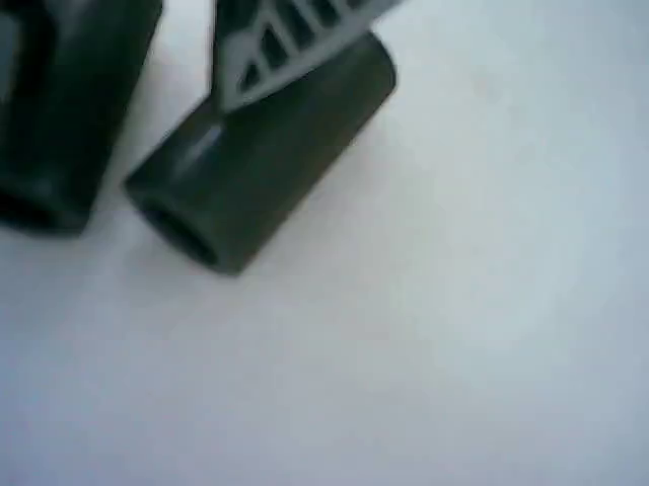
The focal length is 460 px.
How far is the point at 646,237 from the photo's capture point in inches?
6.87

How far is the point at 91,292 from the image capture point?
168mm

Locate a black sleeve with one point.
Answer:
[259, 152]
